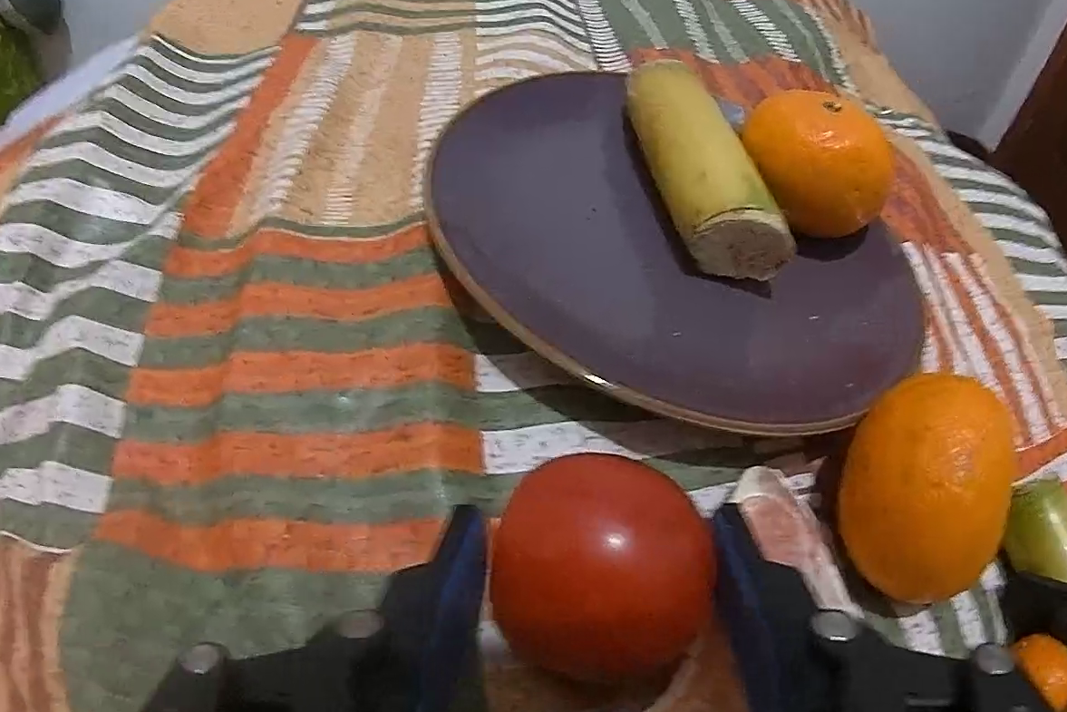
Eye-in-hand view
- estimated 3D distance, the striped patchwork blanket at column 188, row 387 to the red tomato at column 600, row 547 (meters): 0.13
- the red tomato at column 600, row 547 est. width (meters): 0.04
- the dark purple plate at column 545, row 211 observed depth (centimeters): 19
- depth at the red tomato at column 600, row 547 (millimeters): 93
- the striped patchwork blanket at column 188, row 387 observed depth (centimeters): 13
